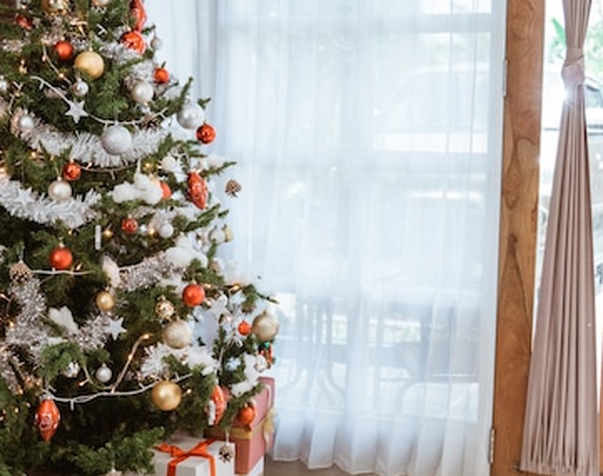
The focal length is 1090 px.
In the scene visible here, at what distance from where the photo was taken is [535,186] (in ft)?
10.9

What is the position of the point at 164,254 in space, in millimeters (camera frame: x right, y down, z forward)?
(-365, 44, 2888)

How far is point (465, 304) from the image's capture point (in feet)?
11.1

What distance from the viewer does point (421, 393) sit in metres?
3.44

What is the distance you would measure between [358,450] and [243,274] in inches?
30.7

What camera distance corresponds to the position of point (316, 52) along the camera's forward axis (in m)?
3.44

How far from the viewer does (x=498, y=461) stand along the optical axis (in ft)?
11.3

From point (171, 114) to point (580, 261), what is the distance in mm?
1270

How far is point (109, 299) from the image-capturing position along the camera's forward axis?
2735 millimetres

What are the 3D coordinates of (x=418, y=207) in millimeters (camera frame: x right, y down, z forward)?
(359, -93, 3390)

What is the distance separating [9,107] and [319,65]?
103 centimetres

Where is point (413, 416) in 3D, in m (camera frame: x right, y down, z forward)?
(0.35, 0.56, 3.46)

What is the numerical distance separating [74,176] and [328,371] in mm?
1153

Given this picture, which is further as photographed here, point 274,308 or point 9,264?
point 274,308

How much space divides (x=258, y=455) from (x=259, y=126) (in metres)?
1.04

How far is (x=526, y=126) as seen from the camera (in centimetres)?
331

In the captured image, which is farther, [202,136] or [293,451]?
[293,451]

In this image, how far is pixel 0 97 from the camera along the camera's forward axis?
288cm

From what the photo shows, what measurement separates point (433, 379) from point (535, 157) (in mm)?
749

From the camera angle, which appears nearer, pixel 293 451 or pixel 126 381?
pixel 126 381

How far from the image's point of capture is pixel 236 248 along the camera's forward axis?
3572mm
